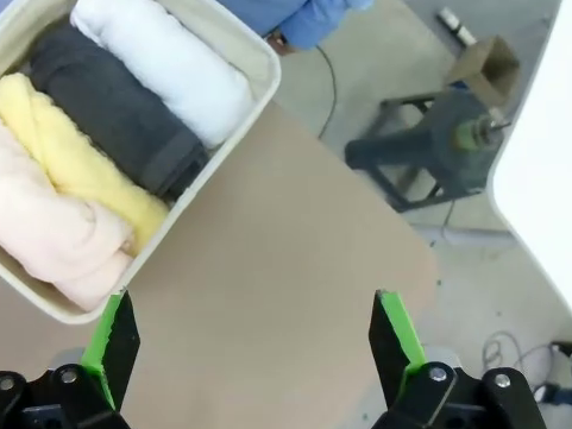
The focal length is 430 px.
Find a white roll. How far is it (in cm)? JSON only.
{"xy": [161, 55], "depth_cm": 38.8}
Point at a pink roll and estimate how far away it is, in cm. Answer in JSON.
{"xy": [18, 204], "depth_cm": 30.4}
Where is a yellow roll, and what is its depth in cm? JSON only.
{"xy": [76, 162], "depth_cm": 37.0}
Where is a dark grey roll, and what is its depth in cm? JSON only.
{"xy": [113, 113], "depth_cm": 37.7}
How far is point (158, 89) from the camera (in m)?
0.398
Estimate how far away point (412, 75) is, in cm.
162.6
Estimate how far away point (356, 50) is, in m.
1.567
